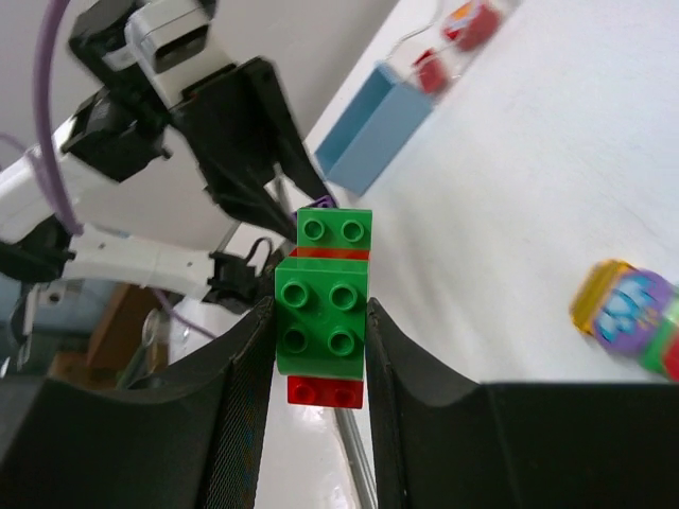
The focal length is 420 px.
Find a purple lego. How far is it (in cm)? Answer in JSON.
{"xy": [628, 320], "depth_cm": 29.8}
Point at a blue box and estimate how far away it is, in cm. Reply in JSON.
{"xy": [387, 110], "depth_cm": 54.9}
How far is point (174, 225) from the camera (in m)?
0.991
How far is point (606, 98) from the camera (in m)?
0.384
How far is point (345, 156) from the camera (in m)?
0.580
